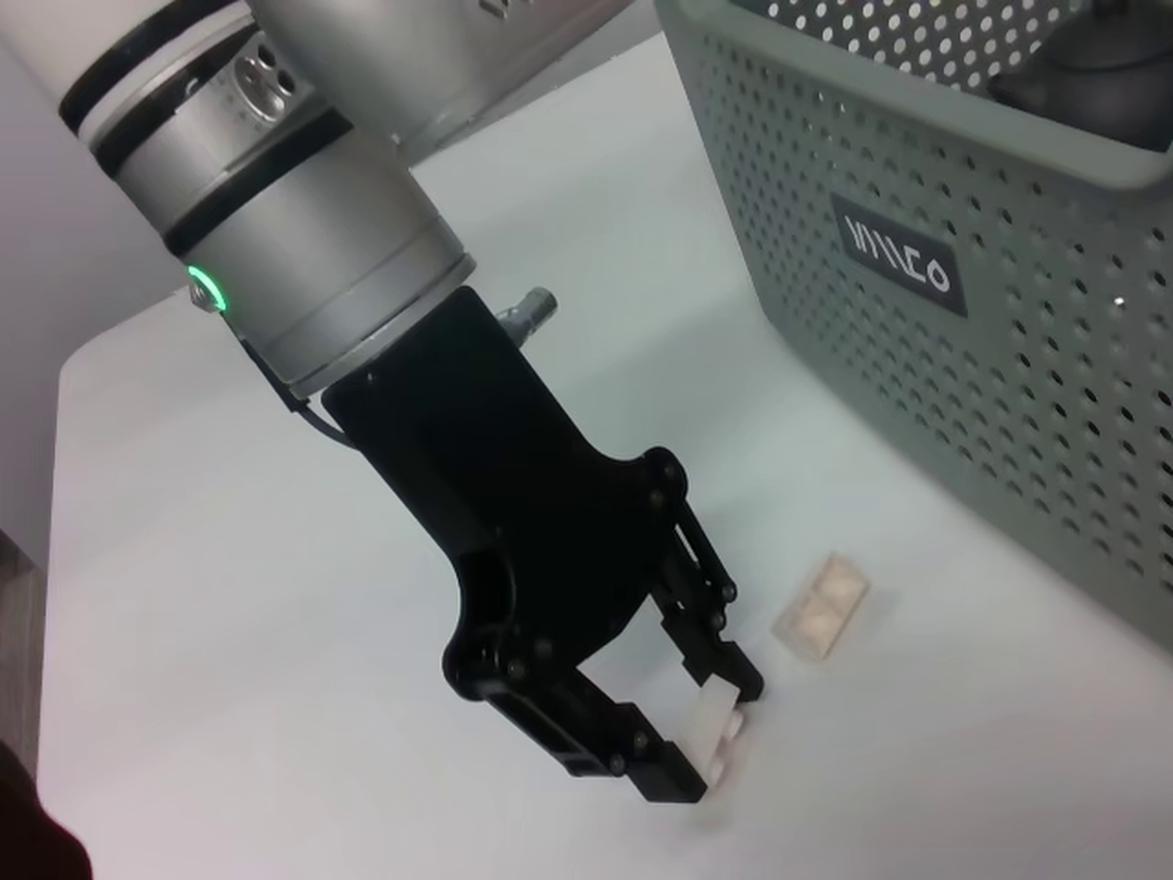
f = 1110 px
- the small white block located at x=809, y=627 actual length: 3.3 centimeters
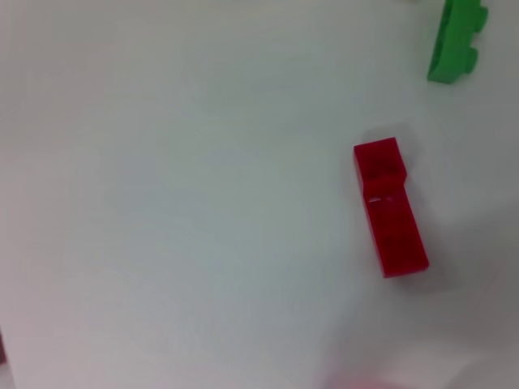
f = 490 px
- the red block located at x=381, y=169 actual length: 5.0 centimeters
